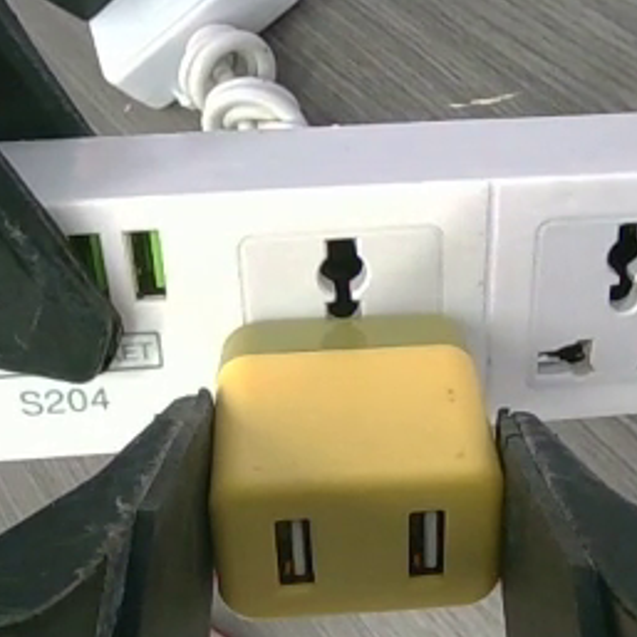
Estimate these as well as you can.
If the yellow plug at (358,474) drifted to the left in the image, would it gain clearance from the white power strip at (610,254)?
Yes.
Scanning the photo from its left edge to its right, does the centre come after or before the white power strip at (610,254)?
Before.
